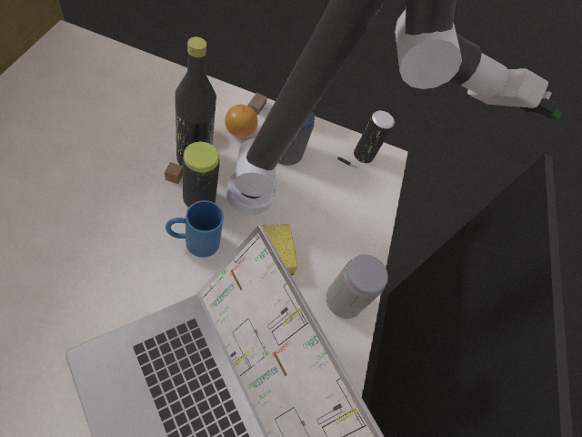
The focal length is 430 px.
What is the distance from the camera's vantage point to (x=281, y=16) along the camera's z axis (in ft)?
8.498

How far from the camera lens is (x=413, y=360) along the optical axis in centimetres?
129.7

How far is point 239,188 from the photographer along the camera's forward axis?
838mm

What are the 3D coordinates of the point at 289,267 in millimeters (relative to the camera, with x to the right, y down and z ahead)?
(-3, 94, 824)

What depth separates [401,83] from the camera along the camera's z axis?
98.58 inches

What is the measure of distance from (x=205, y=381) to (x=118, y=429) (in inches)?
5.62

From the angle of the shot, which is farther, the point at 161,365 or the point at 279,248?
the point at 279,248

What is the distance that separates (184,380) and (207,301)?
0.135 meters

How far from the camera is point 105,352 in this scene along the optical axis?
0.703m

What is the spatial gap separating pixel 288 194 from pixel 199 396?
0.456m

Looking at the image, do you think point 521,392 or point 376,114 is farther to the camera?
point 376,114

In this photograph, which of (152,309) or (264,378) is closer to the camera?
(264,378)

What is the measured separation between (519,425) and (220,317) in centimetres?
56.6

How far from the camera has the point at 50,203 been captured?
2.718 ft

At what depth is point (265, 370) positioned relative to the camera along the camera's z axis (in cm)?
67.8

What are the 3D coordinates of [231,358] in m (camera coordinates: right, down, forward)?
(-0.102, 0.239, 0.730)

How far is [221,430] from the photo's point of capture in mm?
680
